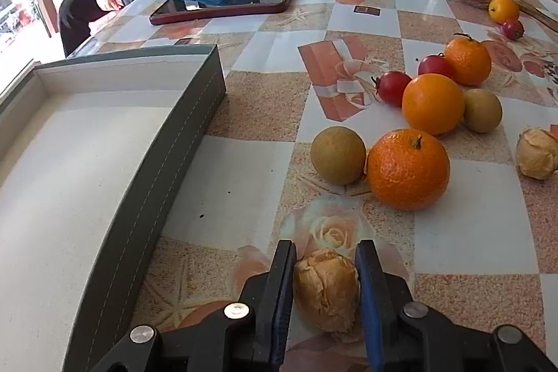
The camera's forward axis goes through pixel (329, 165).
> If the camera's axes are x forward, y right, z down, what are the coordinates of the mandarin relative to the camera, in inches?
[4.8, 1.3, -0.1]
